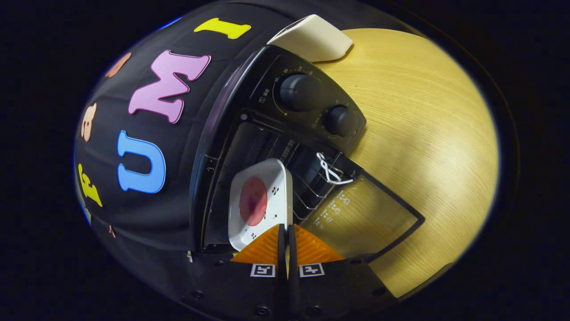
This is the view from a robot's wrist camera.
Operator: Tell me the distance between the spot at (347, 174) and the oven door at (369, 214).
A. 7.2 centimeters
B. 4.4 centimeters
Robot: A. 7.2 centimeters
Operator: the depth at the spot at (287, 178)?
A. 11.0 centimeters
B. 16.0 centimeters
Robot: B. 16.0 centimeters
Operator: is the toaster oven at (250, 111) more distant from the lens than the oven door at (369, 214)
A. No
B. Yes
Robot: A. No
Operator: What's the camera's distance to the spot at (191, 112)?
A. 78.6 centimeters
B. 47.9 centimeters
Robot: B. 47.9 centimeters
